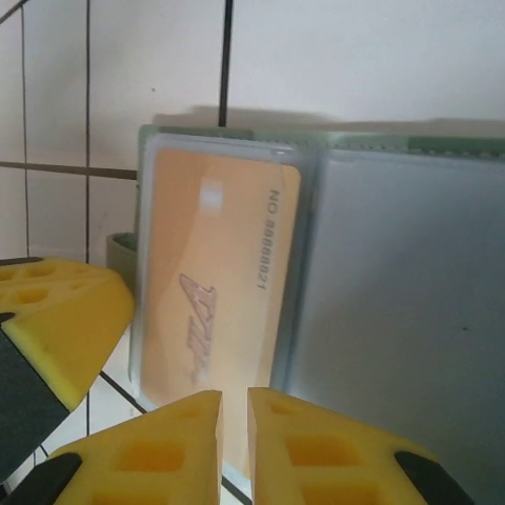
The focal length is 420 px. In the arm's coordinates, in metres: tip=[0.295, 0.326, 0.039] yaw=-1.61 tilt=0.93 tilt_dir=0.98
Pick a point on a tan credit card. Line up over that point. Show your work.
Tan credit card: at (223, 209)
Spot straight below the gripper: (282, 393)
Gap right in the image ≈ -0.015 m
Gap up in the image ≈ 0.046 m
Image right, in the arm's axes = (cos(yaw), sin(yaw)) = (cos(-1.61), sin(-1.61)) = (-0.039, -0.999)
Image up, in the arm's axes = (-sin(yaw), cos(yaw)) = (0.999, -0.039)
Move = gap right · image right + gap up · image up = -0.015 · (-0.039, -0.999) + 0.046 · (0.999, -0.039) = (0.047, 0.013) m
Goal = tip + move = (0.295, 0.326) + (0.047, 0.013) = (0.342, 0.339) m
Distance to move = √(0.047² + 0.013²) = 0.049 m
Lined up to begin with (within 0.02 m)? 0.049 ≥ 0.02, so no
